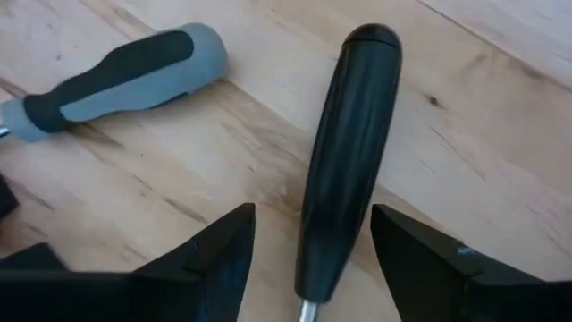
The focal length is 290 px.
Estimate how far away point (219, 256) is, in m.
0.07
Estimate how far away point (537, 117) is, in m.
0.14
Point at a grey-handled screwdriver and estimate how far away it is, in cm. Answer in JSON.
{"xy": [157, 68], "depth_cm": 11.7}
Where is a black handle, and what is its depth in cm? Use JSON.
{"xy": [358, 108], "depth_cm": 11.2}
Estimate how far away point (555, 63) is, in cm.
13.9
